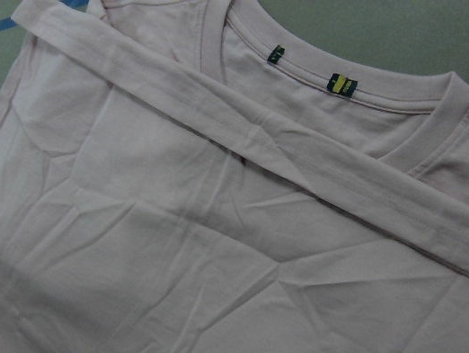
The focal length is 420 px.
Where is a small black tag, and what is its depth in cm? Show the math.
Location: (340, 85)
Opposite edges: (330, 80), (354, 90)
Span in pixels = √((354 − 330)² + (90 − 80)²) = 26 px
Physical span ≈ 1.7 cm
Distance = focal length × physical span ÷ span in pixels = 420 × 1.7 ÷ 26 = 27.5 cm
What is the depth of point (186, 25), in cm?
30.7
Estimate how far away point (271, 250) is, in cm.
27.7
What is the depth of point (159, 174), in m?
0.30
